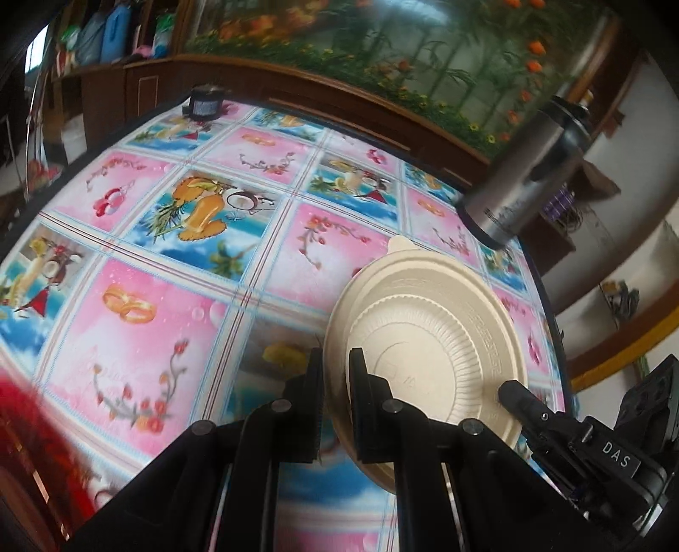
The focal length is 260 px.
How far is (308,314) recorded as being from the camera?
0.204 m

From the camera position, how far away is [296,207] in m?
0.268

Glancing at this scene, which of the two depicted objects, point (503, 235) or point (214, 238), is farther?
point (503, 235)

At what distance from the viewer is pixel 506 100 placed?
0.791 m

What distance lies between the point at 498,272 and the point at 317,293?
12.37 inches

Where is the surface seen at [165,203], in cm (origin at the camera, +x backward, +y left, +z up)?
(-21.1, 17.0, 8.4)

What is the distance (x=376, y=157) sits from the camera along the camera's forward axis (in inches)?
16.37

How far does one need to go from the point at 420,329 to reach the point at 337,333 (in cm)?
8.5

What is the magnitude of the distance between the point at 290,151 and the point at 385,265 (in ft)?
0.930

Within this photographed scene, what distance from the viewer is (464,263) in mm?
333

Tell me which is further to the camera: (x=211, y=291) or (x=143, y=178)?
(x=143, y=178)

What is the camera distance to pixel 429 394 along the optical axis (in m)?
0.153

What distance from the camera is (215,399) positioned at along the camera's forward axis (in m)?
0.144

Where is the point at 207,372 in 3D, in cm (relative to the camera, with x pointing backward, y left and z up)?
(-15.2, 8.5, -5.6)

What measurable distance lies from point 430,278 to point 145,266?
21.7 cm

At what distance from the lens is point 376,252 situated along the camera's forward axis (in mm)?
274

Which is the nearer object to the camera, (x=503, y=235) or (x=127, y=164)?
(x=127, y=164)
